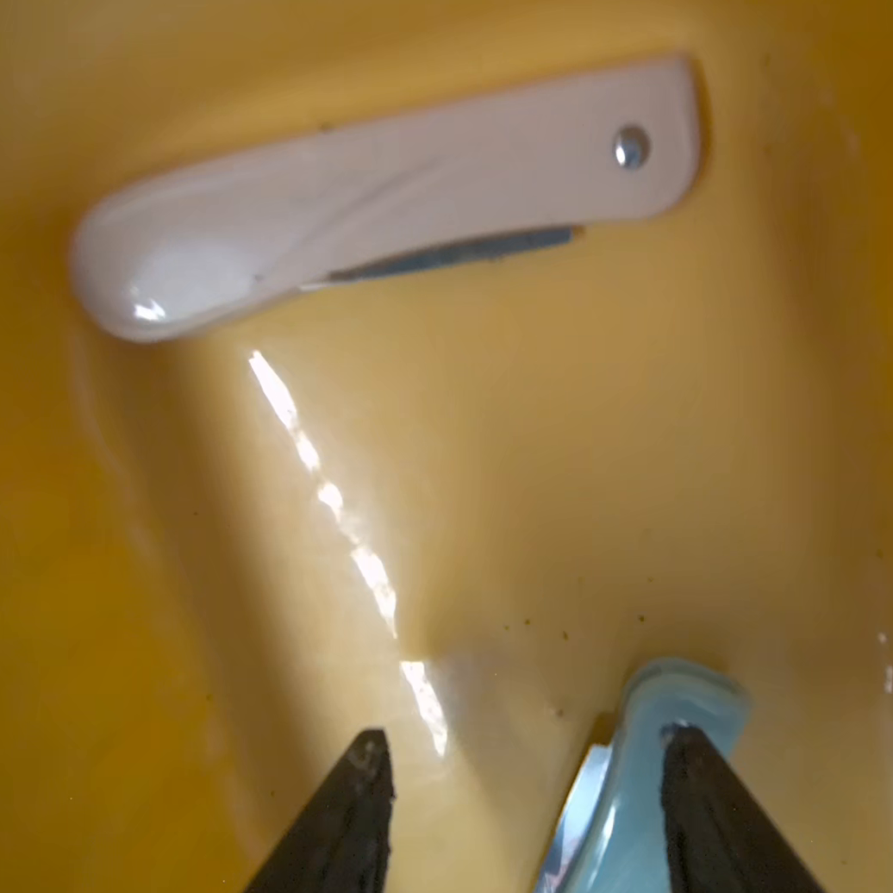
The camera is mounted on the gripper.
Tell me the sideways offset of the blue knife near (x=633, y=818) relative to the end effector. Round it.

Right by 0.02 m

